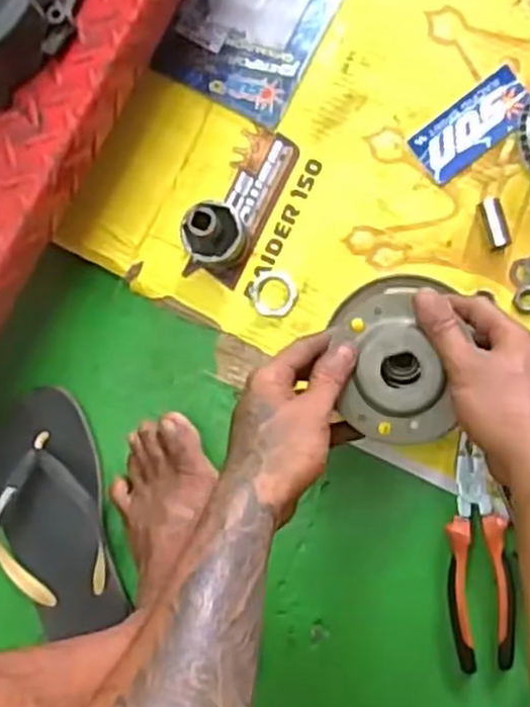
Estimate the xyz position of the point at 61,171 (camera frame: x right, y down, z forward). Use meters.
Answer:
(-0.146, -0.133, 0.600)

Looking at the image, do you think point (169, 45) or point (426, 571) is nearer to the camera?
point (426, 571)

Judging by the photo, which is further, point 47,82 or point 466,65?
point 466,65

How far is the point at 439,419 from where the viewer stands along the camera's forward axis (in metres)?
0.524

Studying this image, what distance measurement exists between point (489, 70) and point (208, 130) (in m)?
0.254

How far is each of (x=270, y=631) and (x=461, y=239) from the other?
0.383 metres

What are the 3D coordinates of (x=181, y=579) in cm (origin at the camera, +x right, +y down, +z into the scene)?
(-4.4, 12.3, 43.1)

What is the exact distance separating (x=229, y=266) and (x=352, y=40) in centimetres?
23.2

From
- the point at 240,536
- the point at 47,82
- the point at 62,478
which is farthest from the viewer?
the point at 62,478

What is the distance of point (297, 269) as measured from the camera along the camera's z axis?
0.697 metres

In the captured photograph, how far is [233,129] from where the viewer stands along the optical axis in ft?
2.334

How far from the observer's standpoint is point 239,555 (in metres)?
0.445

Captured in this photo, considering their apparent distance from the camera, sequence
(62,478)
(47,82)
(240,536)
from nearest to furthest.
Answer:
1. (240,536)
2. (47,82)
3. (62,478)

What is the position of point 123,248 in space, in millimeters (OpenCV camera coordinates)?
(-123, -94, 722)

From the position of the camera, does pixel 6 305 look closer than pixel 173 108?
Yes

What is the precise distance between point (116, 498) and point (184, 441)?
8.8 cm

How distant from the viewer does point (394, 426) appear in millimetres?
535

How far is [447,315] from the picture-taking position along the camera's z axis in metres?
0.503

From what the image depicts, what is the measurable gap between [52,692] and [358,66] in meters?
0.554

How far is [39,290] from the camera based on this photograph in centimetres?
73.4

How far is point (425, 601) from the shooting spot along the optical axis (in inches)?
25.81

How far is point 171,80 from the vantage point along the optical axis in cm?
72.1

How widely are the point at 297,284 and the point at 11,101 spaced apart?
0.263m
